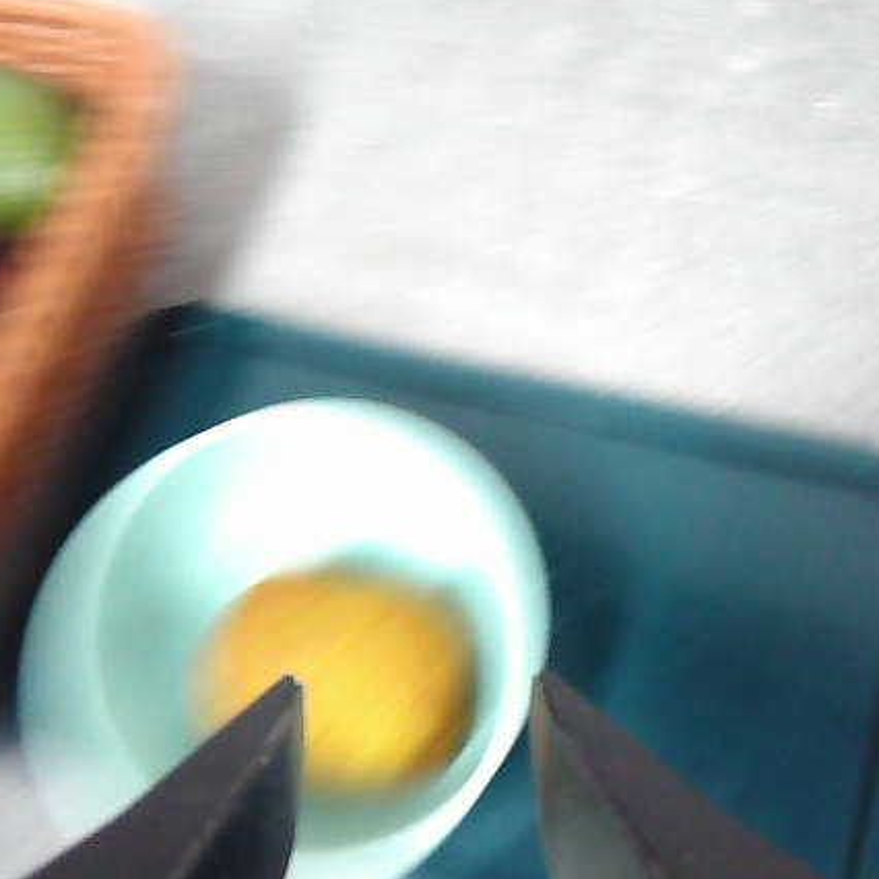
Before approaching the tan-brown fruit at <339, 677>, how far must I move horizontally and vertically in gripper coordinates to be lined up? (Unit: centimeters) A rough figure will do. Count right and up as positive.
(-2, -6)
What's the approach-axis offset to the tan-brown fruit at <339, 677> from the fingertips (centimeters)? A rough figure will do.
9
